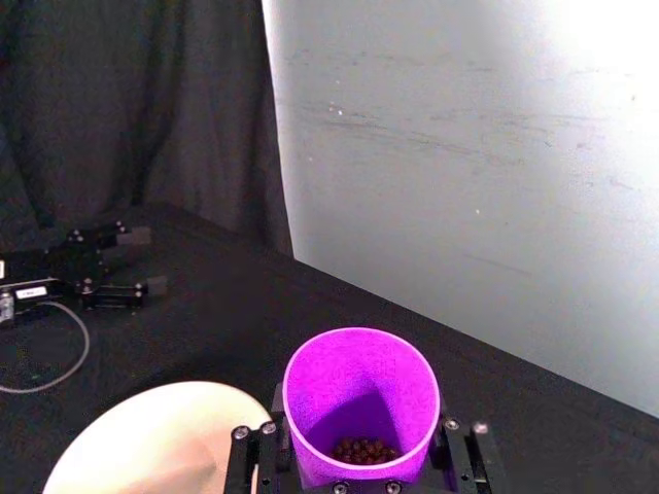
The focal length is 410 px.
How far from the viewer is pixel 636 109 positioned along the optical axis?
1.743 ft

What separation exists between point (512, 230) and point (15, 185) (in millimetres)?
910

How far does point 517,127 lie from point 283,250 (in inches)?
21.61

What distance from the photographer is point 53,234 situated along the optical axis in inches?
29.79

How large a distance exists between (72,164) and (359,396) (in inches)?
32.57

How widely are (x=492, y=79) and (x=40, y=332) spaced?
0.717m

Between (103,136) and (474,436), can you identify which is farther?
(103,136)

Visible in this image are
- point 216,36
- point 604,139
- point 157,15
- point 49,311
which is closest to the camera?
point 49,311

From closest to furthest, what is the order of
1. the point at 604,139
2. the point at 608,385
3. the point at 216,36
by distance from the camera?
the point at 604,139
the point at 608,385
the point at 216,36

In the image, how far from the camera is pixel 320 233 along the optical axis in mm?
1001

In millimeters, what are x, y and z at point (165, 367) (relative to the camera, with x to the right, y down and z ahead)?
(-174, 128, 429)

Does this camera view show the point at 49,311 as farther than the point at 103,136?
No

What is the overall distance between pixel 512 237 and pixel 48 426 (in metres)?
0.683

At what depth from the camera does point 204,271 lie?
0.605m

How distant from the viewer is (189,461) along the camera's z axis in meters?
0.307

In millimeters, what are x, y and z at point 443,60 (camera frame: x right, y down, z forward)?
(191, -313, 673)

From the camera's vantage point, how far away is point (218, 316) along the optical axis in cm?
50.9

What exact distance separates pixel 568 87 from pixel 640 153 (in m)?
0.132

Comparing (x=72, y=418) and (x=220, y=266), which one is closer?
(x=72, y=418)

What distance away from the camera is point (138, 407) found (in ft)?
0.943

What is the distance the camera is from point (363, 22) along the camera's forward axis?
745mm

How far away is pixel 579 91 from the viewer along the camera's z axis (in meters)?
0.565

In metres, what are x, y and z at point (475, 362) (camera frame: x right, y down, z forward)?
(0.155, 0.122, 0.428)
